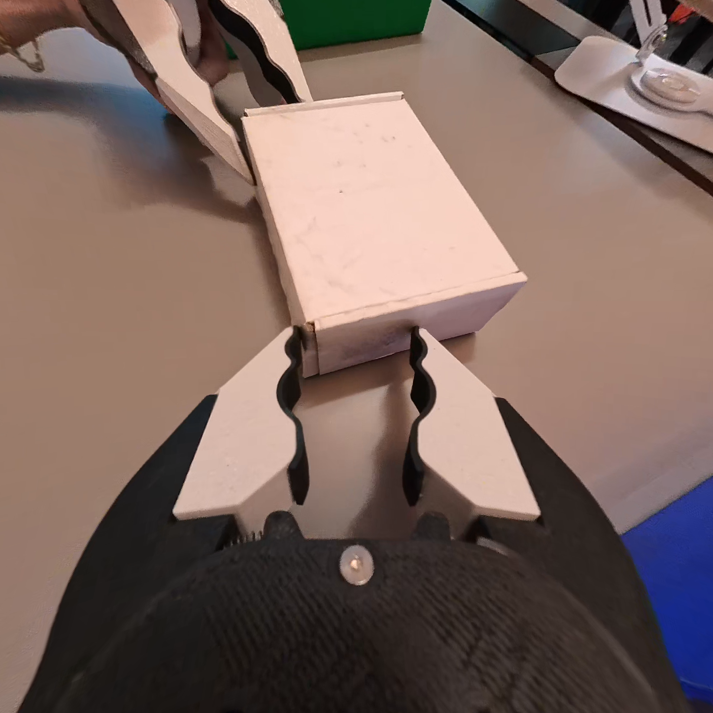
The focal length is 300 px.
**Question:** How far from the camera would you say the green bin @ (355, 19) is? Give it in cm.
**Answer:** 31.1

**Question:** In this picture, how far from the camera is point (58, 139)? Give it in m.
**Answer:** 0.228

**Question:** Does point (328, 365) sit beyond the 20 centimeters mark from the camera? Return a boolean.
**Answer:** false

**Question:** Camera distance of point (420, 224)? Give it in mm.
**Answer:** 150

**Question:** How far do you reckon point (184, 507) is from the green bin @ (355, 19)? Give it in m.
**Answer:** 0.457

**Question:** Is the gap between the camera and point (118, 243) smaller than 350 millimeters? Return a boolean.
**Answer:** true

